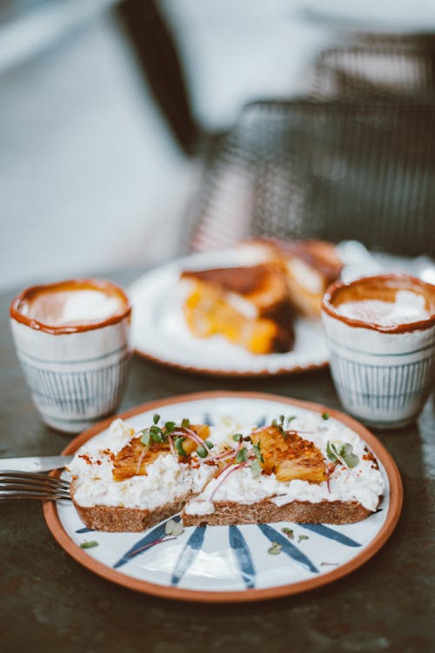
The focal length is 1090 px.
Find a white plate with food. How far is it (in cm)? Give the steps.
Position in the image: (227, 496)
Edges: (44, 507), (399, 491)
Span in pixels = √((399 − 44)² + (507 − 491)²) = 355 px
Actual span ≈ 20.9 cm
Depth = focal length × actual span ÷ span in pixels = 1090 × 20.9 ÷ 355 = 64.2 cm
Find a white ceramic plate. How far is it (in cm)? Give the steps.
Position in the image: (232, 544)
Edges: (55, 536), (399, 513)
Span in pixels = √((399 − 55)² + (536 − 513)²) = 345 px
Actual span ≈ 19.6 cm
Depth = focal length × actual span ÷ span in pixels = 1090 × 19.6 ÷ 345 = 61.9 cm
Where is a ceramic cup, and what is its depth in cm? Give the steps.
Position in the image: (74, 352)
Edges: (70, 280), (77, 432)
Span in pixels = √((77 − 70)² + (432 − 280)²) = 152 px
Actual span ≈ 10.3 cm
Depth = focal length × actual span ÷ span in pixels = 1090 × 10.3 ÷ 152 = 73.9 cm
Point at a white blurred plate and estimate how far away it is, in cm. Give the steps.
Position in the image: (212, 351)
Edges: (130, 300), (322, 366)
Span in pixels = √((322 − 130)² + (366 − 300)²) = 203 px
Actual span ≈ 16.9 cm
Depth = focal length × actual span ÷ span in pixels = 1090 × 16.9 ÷ 203 = 90.7 cm
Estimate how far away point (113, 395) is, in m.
0.764
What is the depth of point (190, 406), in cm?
75.9
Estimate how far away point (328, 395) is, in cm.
81.4
